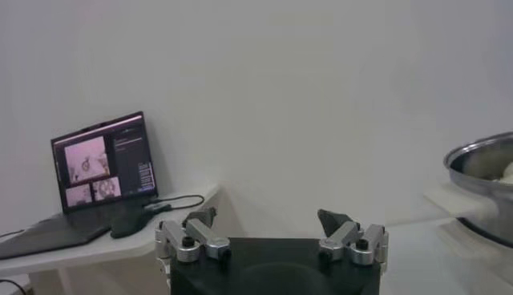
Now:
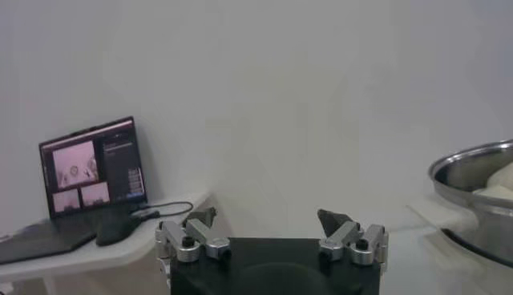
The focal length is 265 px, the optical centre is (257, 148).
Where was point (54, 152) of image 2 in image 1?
[66, 148]
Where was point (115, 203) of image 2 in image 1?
[127, 197]
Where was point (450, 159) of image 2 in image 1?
[466, 149]
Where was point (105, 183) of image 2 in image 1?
[116, 178]
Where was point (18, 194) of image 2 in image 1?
[32, 189]
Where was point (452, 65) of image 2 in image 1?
[466, 54]
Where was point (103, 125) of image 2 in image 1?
[113, 120]
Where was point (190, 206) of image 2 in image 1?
[201, 199]
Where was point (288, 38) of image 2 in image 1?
[296, 29]
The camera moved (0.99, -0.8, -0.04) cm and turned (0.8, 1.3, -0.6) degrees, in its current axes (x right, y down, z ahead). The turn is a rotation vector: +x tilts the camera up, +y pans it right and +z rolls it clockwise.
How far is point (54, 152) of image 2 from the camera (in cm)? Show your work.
Same point in image 1: (66, 148)
Lens distortion: small
Corrected for the turn = (66, 148) rotated by (-0.8, -1.3, 0.6) degrees = (57, 150)
Parallax in x = 57 - 54 = 3 px, too small to triangulate
Depth ≈ 84.2 cm
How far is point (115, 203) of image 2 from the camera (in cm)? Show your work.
Same point in image 1: (127, 197)
Lens distortion: small
Corrected for the turn = (127, 197) rotated by (-0.8, -1.3, 0.6) degrees = (119, 200)
Parallax in x = 119 - 115 = 4 px, too small to triangulate
Depth ≈ 78.3 cm
